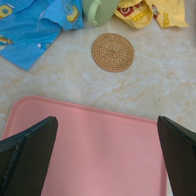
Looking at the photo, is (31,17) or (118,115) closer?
(118,115)

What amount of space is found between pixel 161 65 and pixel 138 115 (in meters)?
0.139

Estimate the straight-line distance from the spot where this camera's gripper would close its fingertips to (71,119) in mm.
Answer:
201

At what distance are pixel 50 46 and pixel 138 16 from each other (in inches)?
8.99

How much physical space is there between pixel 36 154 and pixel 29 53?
30.1cm

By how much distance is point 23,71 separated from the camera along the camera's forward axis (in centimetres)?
35.5

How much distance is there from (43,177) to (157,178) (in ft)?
0.924

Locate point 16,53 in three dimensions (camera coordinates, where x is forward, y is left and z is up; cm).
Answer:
(35.9, 16.2, 8.9)

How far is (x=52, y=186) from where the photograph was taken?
0.991 feet

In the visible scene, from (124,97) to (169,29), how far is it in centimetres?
23.8

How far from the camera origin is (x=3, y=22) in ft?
1.176

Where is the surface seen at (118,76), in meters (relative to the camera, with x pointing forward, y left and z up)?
(0.387, -0.045, 0.046)

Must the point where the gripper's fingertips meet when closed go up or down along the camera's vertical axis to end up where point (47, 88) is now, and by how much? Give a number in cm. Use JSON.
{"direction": "up", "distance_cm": 3.9}

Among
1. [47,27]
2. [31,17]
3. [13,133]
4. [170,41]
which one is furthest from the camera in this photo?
[170,41]

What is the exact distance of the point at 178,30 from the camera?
45.8 centimetres

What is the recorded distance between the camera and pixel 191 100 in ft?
1.317

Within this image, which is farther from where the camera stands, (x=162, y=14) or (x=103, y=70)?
(x=162, y=14)

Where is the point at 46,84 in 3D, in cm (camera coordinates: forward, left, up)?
(35.5, 10.1, 2.7)

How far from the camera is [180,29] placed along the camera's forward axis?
0.460 m

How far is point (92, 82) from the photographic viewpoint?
0.373 meters

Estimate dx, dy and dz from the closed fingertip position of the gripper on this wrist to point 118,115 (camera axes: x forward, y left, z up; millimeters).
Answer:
(206, -35, -16)

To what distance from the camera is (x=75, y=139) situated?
1.085ft

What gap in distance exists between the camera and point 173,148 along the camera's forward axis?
11.1 cm

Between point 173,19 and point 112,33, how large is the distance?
17.6cm

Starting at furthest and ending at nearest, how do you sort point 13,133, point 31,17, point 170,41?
point 170,41
point 31,17
point 13,133

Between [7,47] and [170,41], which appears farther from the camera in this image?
[170,41]

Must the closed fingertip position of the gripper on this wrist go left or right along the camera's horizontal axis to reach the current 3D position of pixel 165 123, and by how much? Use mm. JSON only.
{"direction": "right", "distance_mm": 42}
